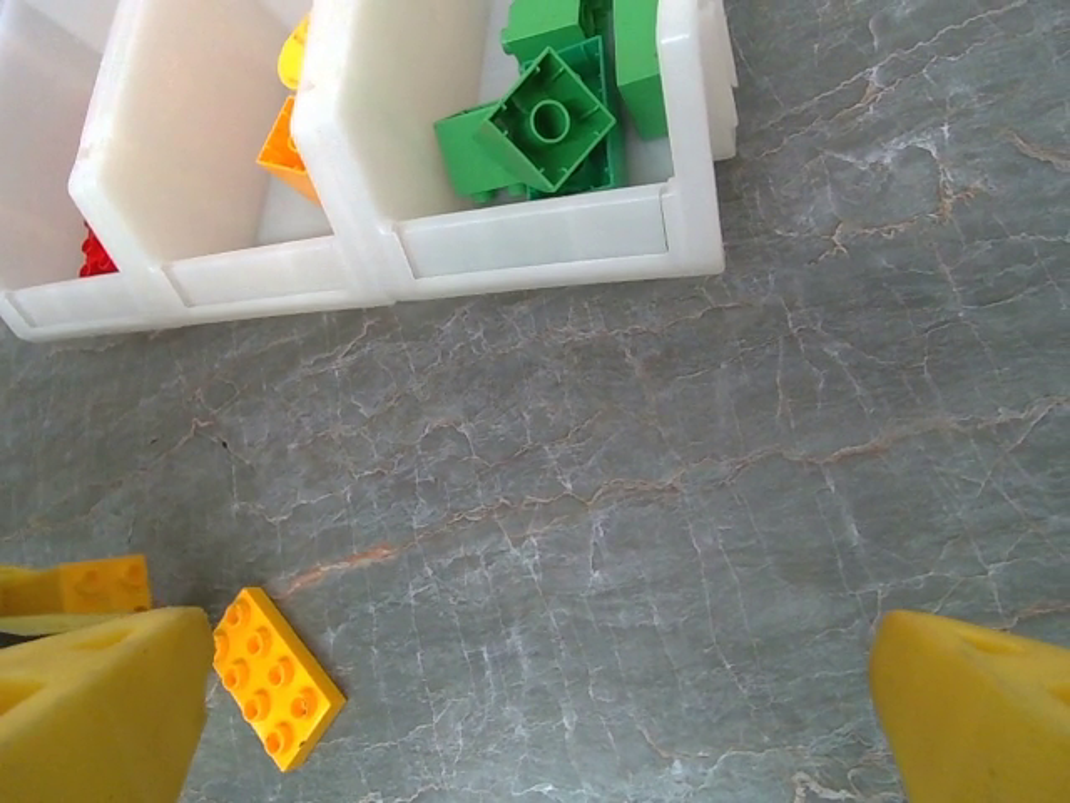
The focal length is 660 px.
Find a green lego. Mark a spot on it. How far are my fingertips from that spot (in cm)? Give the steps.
Where the fingertips would meet: pixel (544, 642), depth ≈ 9.3 cm
Green lego: pixel (547, 124), depth ≈ 21.3 cm
Ahead = object depth - fingertip depth = 21.3 - 9.3 = 12.0 cm
Right of the fingertips ≈ 0.2 cm
Down from the fingertips ≈ -12.4 cm
Distance = √(ahead² + right² + down²) = √(12.0² + 0.2² + (-12.4)²) = 17.3 cm
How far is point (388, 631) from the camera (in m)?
0.24
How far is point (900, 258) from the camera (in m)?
0.20
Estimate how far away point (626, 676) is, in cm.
20.1
